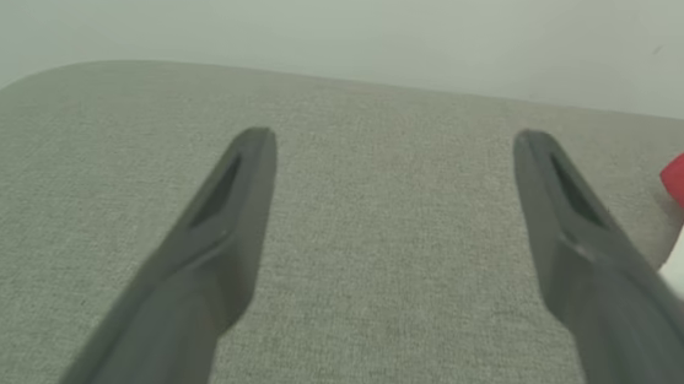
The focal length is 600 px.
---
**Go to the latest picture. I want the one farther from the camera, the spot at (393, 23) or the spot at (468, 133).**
the spot at (393, 23)

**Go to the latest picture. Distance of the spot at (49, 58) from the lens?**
69.0 cm

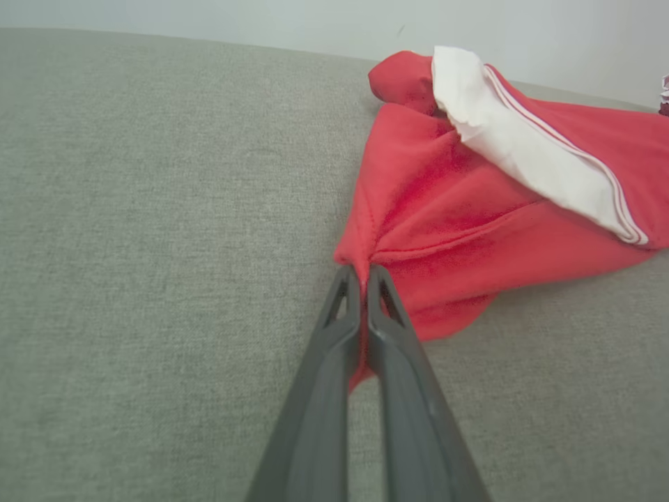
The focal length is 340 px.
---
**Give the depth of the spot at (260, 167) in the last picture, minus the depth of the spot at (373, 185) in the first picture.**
-14.9 cm

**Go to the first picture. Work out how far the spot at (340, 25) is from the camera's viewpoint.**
62.5 cm

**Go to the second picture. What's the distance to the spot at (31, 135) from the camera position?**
18.5 cm

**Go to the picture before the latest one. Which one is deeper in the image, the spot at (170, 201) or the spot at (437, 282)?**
the spot at (170, 201)

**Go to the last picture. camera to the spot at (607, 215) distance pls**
18.3 cm

